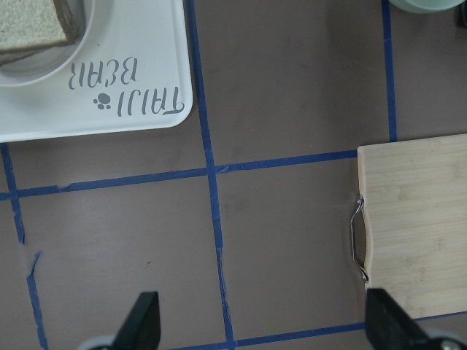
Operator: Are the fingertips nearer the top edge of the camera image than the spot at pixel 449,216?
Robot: No.
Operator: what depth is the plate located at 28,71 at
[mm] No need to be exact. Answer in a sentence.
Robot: The picture puts the plate located at 28,71 at a depth of 394 mm.
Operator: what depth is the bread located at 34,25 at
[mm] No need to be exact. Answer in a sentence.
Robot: The picture puts the bread located at 34,25 at a depth of 355 mm.
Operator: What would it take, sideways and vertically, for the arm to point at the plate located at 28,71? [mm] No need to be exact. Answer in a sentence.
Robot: Depth aside, aligning with the plate located at 28,71 needs a move of 254 mm left and 152 mm up.
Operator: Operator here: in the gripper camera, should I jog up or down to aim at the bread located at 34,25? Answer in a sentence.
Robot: In the wrist camera image, pointing straight at the bread located at 34,25 requires the gripper to move up.
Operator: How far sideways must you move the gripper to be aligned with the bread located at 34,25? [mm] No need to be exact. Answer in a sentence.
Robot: To line the gripper up with the bread located at 34,25, it needs to move 224 mm left.
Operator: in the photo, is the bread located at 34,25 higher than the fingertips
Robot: Yes.
